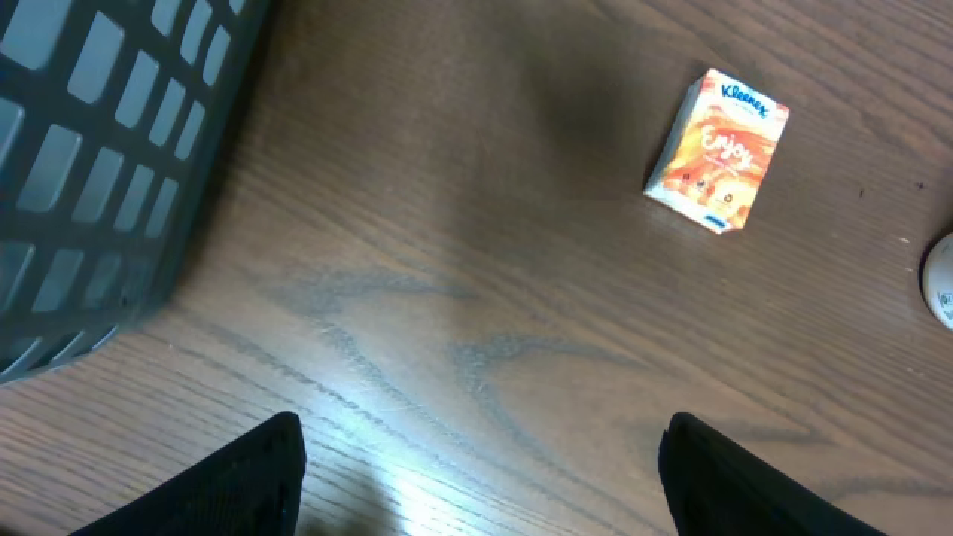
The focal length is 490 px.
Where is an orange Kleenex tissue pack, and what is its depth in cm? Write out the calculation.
Position in the image: (709, 171)
Edges: (690, 218), (747, 87)
Size in pixels = sqrt((747 - 690)^2 + (218 - 87)^2) = 143 px
Real size ≈ 7.5 cm
Distance from the camera = focal length * real size / size in pixels = 490 * 7.5 / 143 = 25.7 cm
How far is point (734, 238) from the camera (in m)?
0.278
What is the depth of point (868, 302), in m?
0.280
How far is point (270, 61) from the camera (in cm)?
26.8
